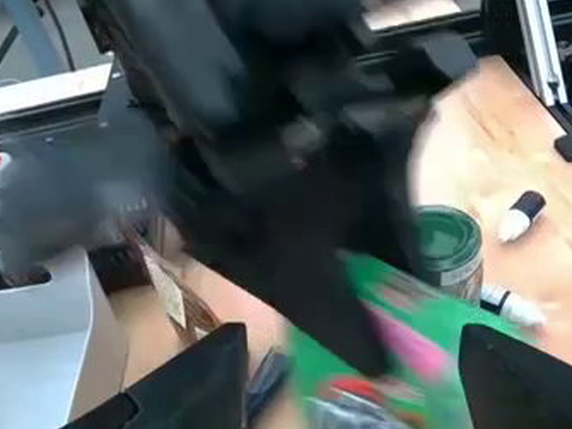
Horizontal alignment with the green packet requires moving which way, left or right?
Should be right.
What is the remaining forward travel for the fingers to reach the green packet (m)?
Around 0.069 m forward.
